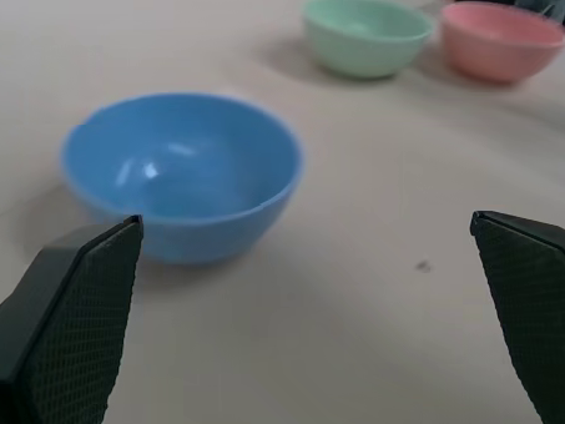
Q: If I'm looking through this camera, how far away is point <105, 231>? (in centimetres) Just the number.
A: 8.6
Q: how far point <450, 94> from the blue bowl at <182, 176>
(in centimetres) Just the number.
A: 30.3
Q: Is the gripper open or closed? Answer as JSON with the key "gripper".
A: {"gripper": "open"}
Q: what depth is the blue bowl at <182, 176> at
(in centimetres) Just the number.
A: 32.3
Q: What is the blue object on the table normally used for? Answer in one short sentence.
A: It is normally used to hold food or other small items.
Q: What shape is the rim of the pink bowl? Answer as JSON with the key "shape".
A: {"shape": "round"}
